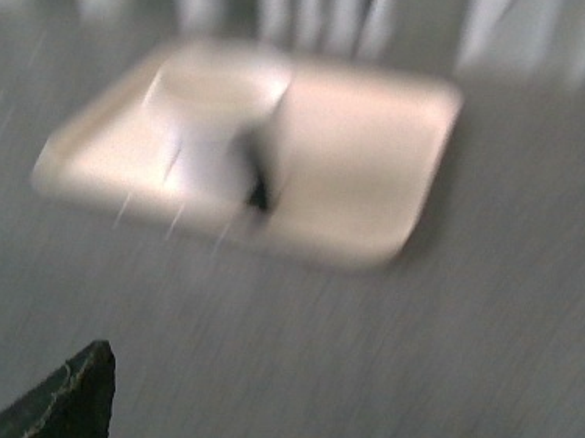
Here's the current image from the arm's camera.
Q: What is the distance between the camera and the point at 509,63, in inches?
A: Approximately 23.6 in.
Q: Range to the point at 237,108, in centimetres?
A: About 39.3 cm.
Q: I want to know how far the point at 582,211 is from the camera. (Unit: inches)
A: Maybe 17.2 in.
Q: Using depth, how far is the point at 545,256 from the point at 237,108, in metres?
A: That's roughly 0.223 m.
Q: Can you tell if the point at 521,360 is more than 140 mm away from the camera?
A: Yes.
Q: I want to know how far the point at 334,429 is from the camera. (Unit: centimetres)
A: Approximately 31.9 cm.
